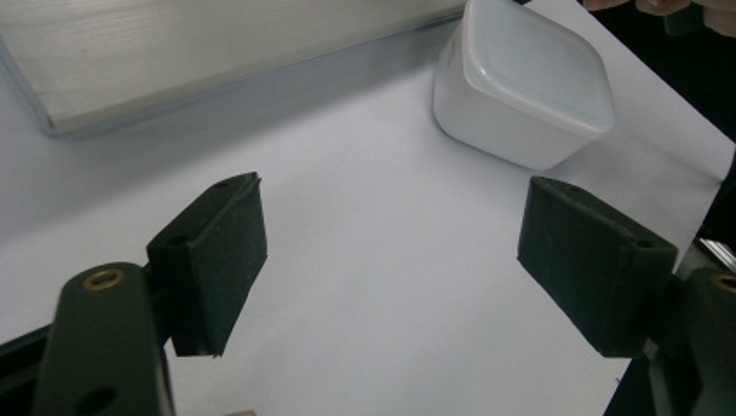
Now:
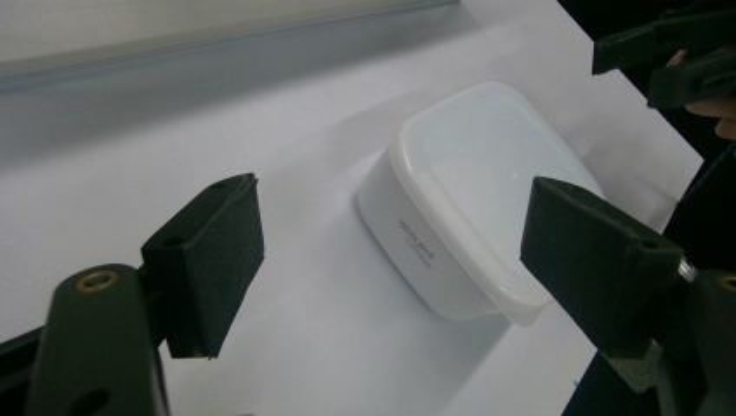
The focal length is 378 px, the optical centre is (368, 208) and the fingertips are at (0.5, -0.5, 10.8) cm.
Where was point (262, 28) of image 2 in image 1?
[304, 56]
